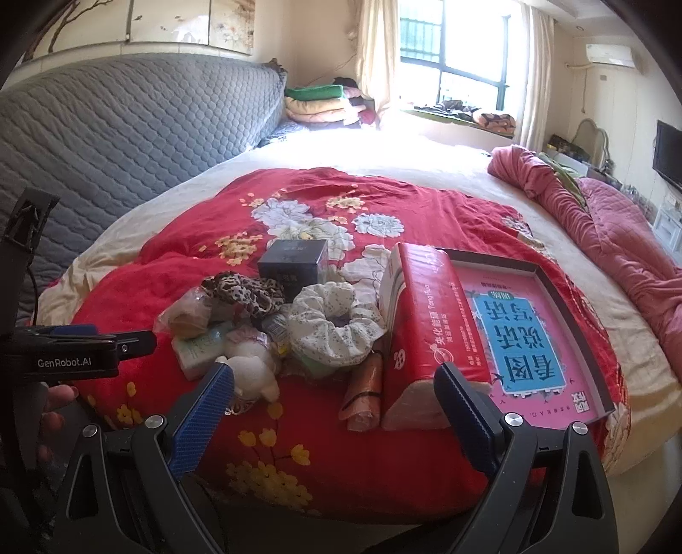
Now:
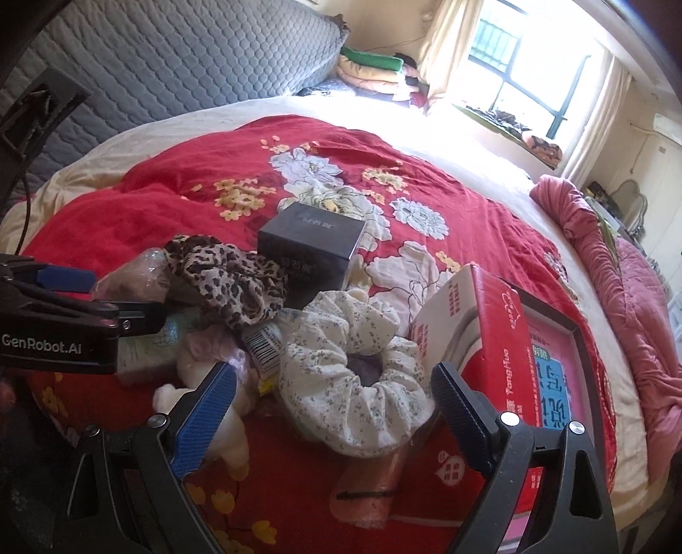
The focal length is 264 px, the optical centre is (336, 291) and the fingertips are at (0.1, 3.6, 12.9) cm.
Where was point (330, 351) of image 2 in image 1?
[312, 311]
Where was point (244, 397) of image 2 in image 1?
[271, 358]
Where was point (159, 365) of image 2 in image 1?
[212, 357]
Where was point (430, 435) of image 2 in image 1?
[389, 349]
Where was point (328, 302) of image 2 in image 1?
[308, 290]
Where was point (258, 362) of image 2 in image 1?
[274, 337]
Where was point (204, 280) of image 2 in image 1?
[233, 291]
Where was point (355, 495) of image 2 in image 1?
[351, 401]
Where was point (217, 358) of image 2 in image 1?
[250, 337]
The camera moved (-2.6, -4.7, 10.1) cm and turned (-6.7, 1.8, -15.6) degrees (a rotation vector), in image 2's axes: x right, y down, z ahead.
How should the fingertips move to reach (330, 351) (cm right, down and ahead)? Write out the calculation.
Same point in image 1: (312, 311)
Lens distortion: small
With the camera's turn undone = (312, 311) rotated by (6.7, -1.8, 15.6) degrees = (303, 272)
Disparity in y = 272 - 351 = -79 px
Pixels from centre = 272 - 291 = -19 px
Depth = (focal length * move down - pixels from centre * move ahead) / disparity = (264 * (-4.7) - (-19) * 10.1) / (-79) = (-1240.8 - (-191.9)) / (-79) = -1048.9 / (-79) = 13.3 cm
Right of the camera = (x - centre x) * depth / focal length = (330 - 336) * 13.3 / 264 = -0.3 cm
Down from the camera = (y - centre y) * depth / focal length = (351 - 291) * 13.3 / 264 = 3.0 cm
Offset = (right, down, depth) - fingertips = (-0.3, 3.0, 13.3) - (0.1, 3.6, 12.9) = (-0.4, -0.6, 0.4) cm
Between the fingers? maybe
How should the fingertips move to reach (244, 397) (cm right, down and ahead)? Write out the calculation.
Same point in image 1: (271, 358)
Lens distortion: too large to triangulate
Depth: about 14.1 cm
Right of the camera: about -5.4 cm
Down from the camera: about 6.3 cm
Offset = (right, down, depth) - fingertips = (-5.4, 6.3, 14.1) - (0.1, 3.6, 12.9) = (-5.5, 2.7, 1.2) cm
Between the fingers? no
